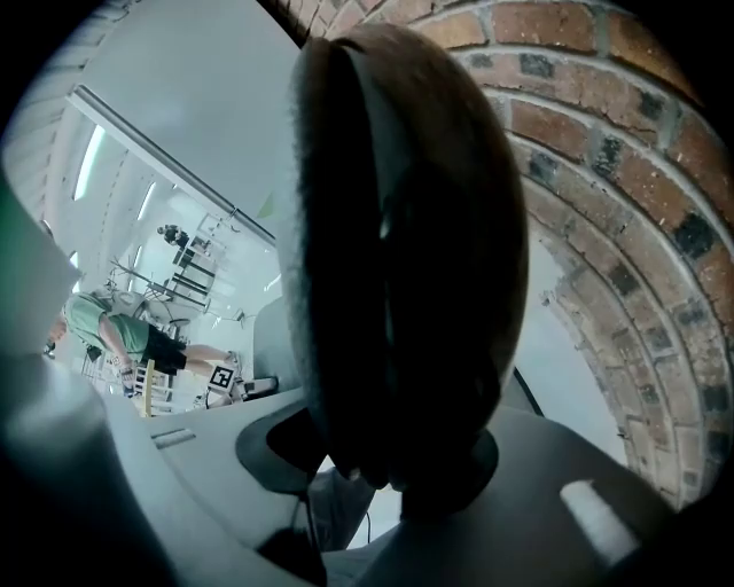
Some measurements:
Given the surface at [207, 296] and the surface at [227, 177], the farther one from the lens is the surface at [207, 296].
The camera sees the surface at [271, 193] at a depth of 51 centimeters.
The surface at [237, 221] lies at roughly 51 centimeters from the camera.
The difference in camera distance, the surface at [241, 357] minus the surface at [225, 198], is 93 centimeters.
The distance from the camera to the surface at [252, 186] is 46 centimeters.
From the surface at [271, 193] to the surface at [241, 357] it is 150 centimeters.
